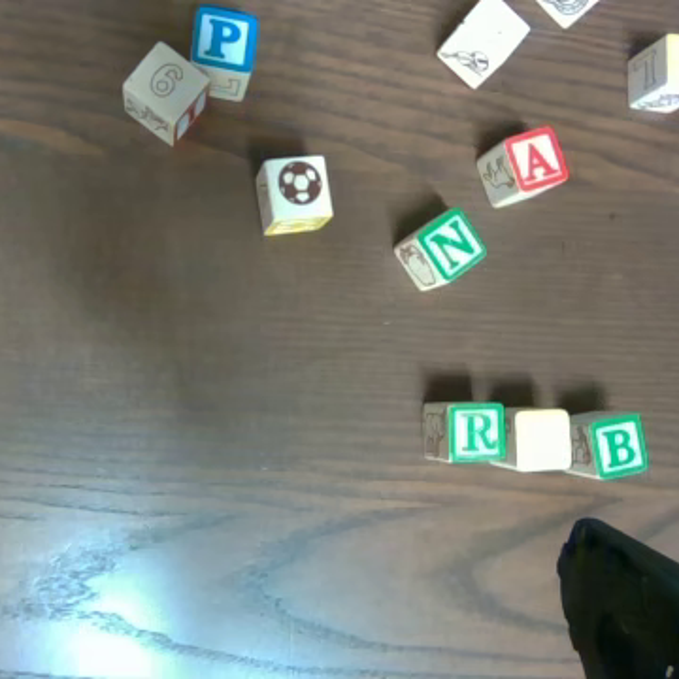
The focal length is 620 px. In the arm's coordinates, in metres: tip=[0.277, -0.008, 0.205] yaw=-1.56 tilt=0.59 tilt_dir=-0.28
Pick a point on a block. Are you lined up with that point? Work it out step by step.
Block: pixel (672, 68)
Going straight down, the gripper lands at: (182, 452)
Gap right in the image ~ 0.261 m
Gap up in the image ~ 0.209 m
Image right, in the arm's axes = (cos(yaw), sin(yaw)) = (cos(-1.56), sin(-1.56)) = (0.011, -1.000)
Image up, in the arm's axes = (-sin(yaw), cos(yaw)) = (1.000, 0.011)
Move = gap right * image right + gap up * image up = 0.261 * (0.011, -1.000) + 0.209 * (1.000, 0.011) = (0.212, -0.259) m
New position = tip + move = (0.277, -0.008) + (0.212, -0.259) = (0.489, -0.267) m
Length of the move = sqrt(0.212**2 + (-0.259)**2) = 0.335 m
Lined up (within 0.02 m)? 0.335 >= 0.02, so no
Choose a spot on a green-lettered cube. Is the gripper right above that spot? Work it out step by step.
Green-lettered cube: pixel (463, 425)
Going straight down, the gripper lands at: (182, 452)
Gap right in the image ~ 0.134 m
Gap up in the image ~ 0.015 m
Image right, in the arm's axes = (cos(yaw), sin(yaw)) = (cos(-1.56), sin(-1.56)) = (0.011, -1.000)
Image up, in the arm's axes = (-sin(yaw), cos(yaw)) = (1.000, 0.011)
Move = gap right * image right + gap up * image up = 0.134 * (0.011, -1.000) + 0.015 * (1.000, 0.011) = (0.016, -0.134) m
New position = tip + move = (0.277, -0.008) + (0.016, -0.134) = (0.293, -0.142) m
Length of the move = sqrt(0.016**2 + (-0.134)**2) = 0.135 m
Lined up (within 0.02 m)? 0.135 >= 0.02, so no
